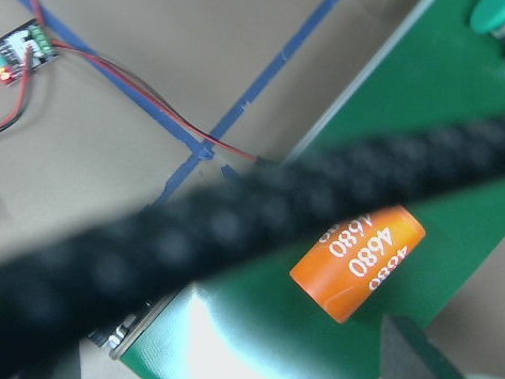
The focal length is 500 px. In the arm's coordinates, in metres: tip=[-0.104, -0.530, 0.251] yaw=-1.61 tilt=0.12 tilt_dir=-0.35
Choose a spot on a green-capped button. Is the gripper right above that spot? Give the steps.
Green-capped button: pixel (496, 8)
Spot straight below the gripper: (194, 221)
Error right in the picture ≈ 0.200 m
Error up in the picture ≈ 0.149 m
Picture right, in the arm's axes = (cos(yaw), sin(yaw)) = (cos(-1.61), sin(-1.61)) = (-0.039, -0.999)
Picture up, in the arm's axes = (-sin(yaw), cos(yaw)) = (0.999, -0.039)
Move = error right × picture right + error up × picture up = 0.200 × (-0.039, -0.999) + 0.149 × (0.999, -0.039) = (0.141, -0.206) m
New position = tip + move = (-0.104, -0.530) + (0.141, -0.206) = (0.037, -0.736) m
Distance to move = √(0.141² + (-0.206)²) = 0.250 m
Lined up (within 0.02 m)? 0.250 ≥ 0.02, so no
